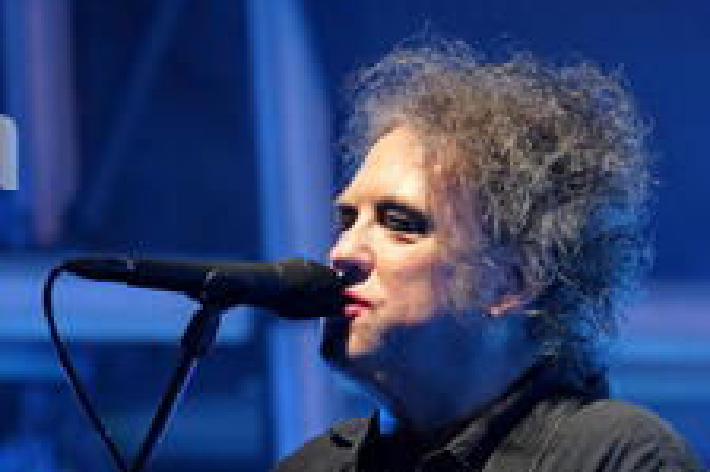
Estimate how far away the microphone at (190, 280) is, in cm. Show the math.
Edge pixels: (63, 273), (345, 276)
Actual size parallel to the image plane ~ 30.9 cm
Size in the image = sqrt((345 - 63)**2 + (276 - 273)**2) = 282 px
Focal length ~ 4260 px
Distance from the camera = focal length * actual size / size in the image = 4260 * 30.9 / 282 = 466.8 cm
